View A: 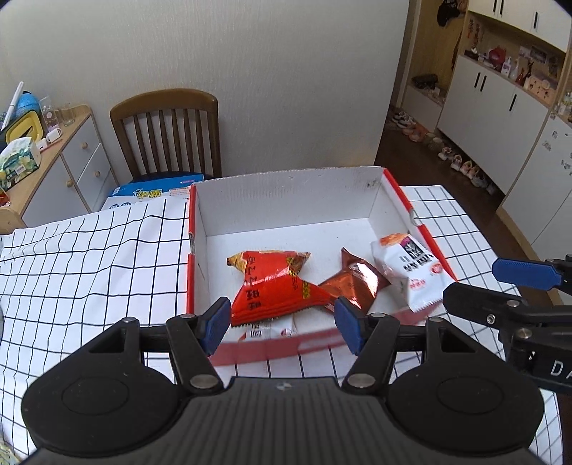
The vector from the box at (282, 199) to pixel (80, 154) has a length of 81.1 centimetres.
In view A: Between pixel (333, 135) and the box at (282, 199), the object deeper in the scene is pixel (333, 135).
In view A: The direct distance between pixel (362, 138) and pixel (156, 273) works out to 113.3 centimetres.
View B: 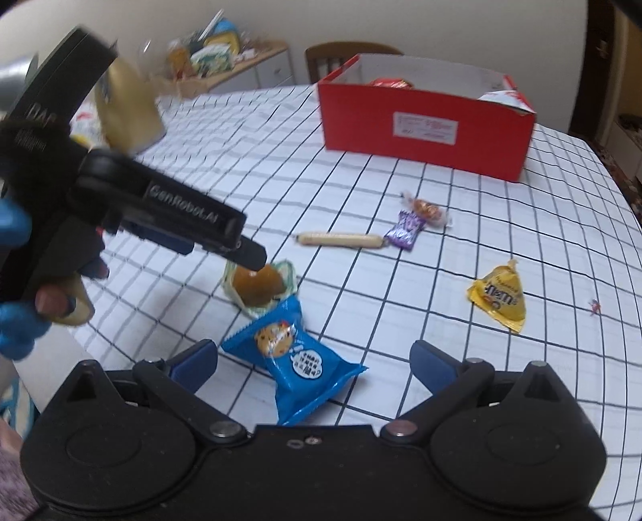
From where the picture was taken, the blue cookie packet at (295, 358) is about 18.5 centimetres away.
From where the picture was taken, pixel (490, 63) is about 80.0 centimetres away.
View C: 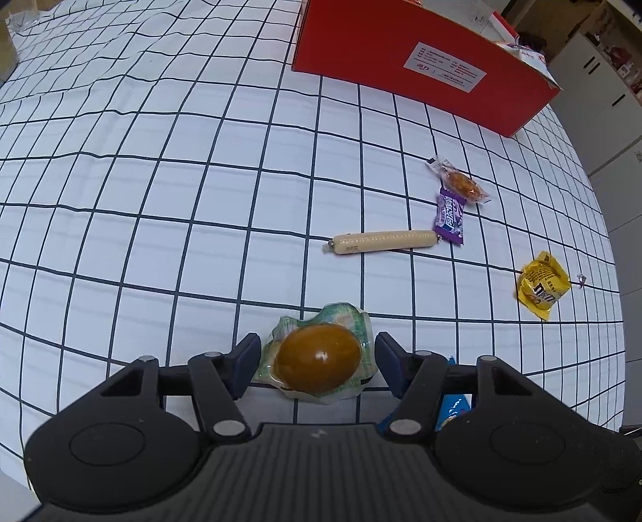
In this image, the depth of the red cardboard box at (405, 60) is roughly 21.8 centimetres.
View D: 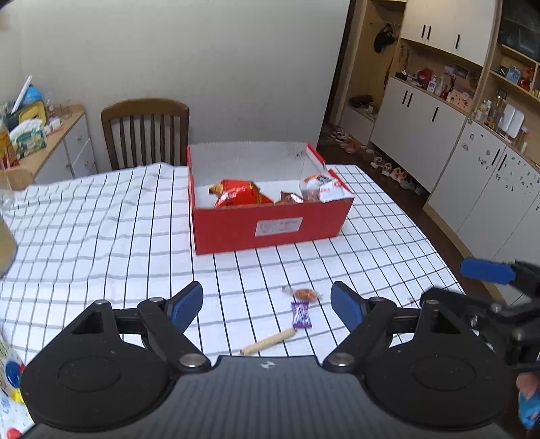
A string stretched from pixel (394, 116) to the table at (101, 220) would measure 254.8 centimetres.
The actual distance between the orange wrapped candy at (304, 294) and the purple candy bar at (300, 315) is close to 3.4 centimetres.
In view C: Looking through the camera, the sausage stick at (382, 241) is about 19.6 centimetres away.
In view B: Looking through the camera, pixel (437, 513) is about 3.3 centimetres away.
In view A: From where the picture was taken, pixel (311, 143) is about 115.6 centimetres away.
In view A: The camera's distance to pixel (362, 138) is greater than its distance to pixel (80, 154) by 48.3 centimetres.
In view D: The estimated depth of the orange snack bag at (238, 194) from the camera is 41.5 centimetres.
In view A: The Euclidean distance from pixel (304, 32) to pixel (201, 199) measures 82.7 centimetres.
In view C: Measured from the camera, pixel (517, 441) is 4.7 centimetres away.
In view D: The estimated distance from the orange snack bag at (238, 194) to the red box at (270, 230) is 7.9 centimetres.
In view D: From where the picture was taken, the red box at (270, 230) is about 42.0 centimetres away.
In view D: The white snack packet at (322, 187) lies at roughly 42.0 centimetres from the camera.
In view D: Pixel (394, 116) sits 210.6 centimetres from the camera.
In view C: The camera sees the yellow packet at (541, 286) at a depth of 20.2 centimetres.
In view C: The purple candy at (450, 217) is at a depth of 21.6 centimetres.
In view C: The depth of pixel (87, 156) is 17.0 centimetres.
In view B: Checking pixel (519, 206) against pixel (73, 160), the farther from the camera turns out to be pixel (519, 206).
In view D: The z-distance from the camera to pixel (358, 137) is 270.7 centimetres.
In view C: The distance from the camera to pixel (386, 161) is 23.0 centimetres.
